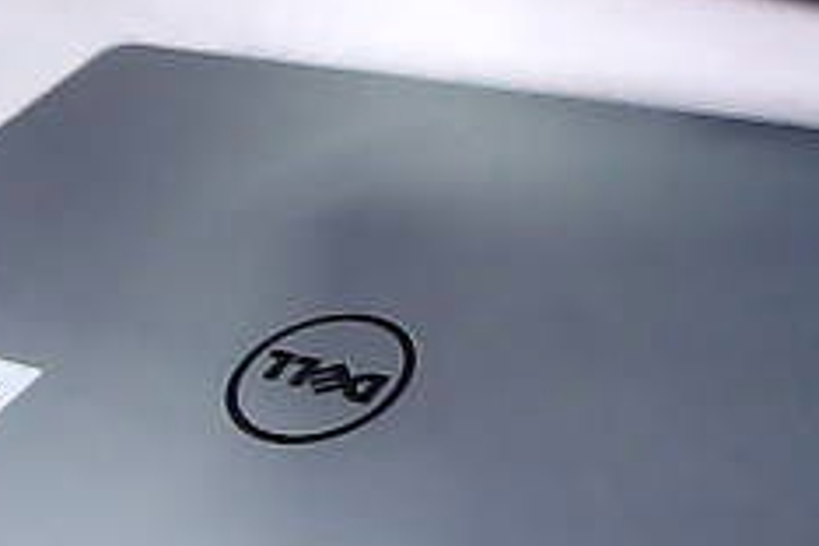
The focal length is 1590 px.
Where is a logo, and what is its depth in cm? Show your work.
Position in the image: (320, 376)
Opposite edges: (227, 410), (413, 348)
Span in pixels = √((413 - 227)² + (410 - 348)²) = 196 px
True span ≈ 4.0 cm
Distance from the camera = focal length × true span / span in pixels = 1590 × 4.0 / 196 = 32.4 cm
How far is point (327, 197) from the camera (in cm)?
38.8
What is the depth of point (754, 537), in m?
0.268
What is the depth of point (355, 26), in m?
0.475
